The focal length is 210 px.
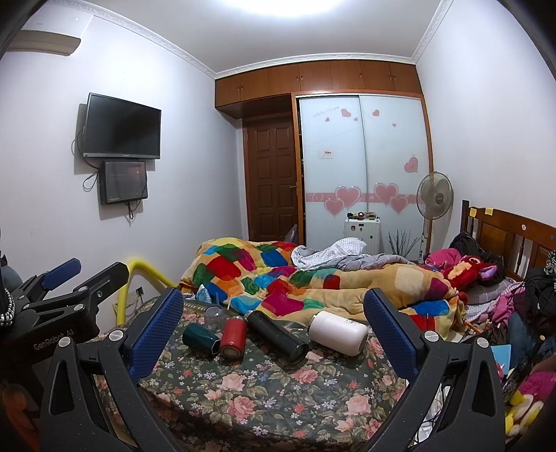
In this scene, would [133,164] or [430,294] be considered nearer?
[430,294]

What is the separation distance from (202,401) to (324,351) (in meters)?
0.316

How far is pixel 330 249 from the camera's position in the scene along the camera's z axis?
127.7 cm

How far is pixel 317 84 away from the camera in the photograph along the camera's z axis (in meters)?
2.006

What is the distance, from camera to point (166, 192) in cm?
174.7

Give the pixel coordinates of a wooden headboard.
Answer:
(503, 236)

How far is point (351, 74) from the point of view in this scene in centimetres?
185.9

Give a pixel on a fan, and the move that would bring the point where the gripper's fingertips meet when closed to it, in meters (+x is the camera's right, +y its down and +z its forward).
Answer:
(434,201), offset (1.409, -0.278, 1.331)

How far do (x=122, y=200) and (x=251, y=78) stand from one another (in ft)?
6.933

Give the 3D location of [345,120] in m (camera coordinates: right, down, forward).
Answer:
(0.816, -1.202, 2.050)

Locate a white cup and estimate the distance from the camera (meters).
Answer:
(338, 331), 0.439 meters

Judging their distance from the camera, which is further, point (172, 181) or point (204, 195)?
point (204, 195)

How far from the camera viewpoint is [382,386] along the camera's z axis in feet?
1.055

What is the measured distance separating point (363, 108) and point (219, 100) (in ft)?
5.871

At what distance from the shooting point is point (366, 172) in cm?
210.1

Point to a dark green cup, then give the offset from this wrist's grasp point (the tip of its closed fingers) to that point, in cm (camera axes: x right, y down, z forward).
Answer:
(201, 339), offset (-17.8, 23.8, 33.9)

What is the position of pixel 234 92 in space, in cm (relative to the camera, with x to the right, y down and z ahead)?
(-46.6, -173.6, 229.9)

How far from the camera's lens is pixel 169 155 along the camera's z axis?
174.7 centimetres

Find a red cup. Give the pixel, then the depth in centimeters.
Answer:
(231, 340), 46.2 centimeters

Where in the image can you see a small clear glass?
(214, 316)

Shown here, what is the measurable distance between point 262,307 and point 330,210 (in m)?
1.733

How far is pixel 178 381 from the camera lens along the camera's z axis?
376 millimetres
